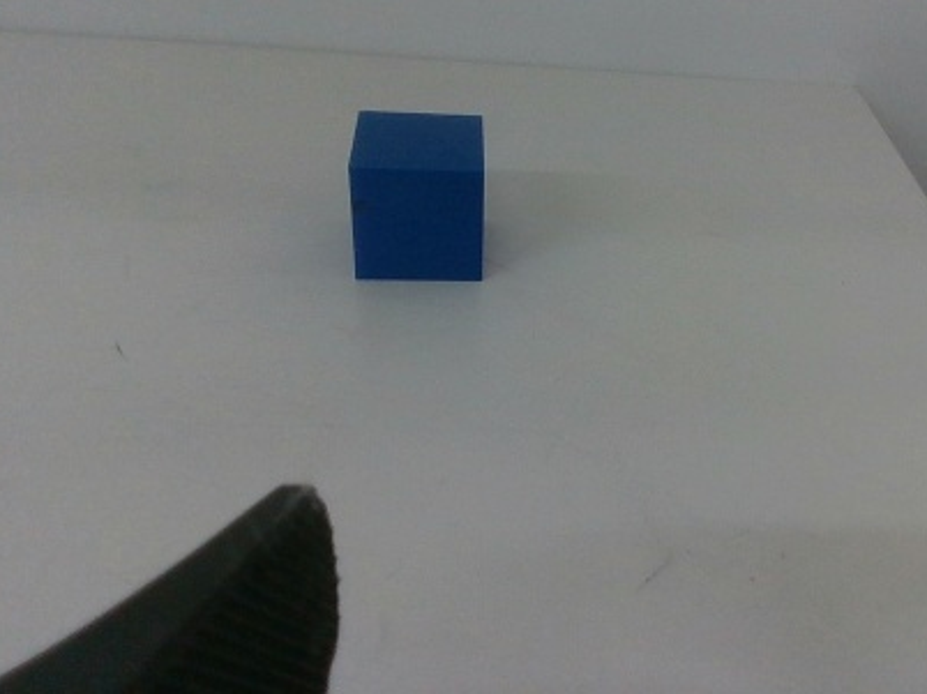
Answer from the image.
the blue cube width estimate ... 5.1 cm
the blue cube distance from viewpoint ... 40.9 cm
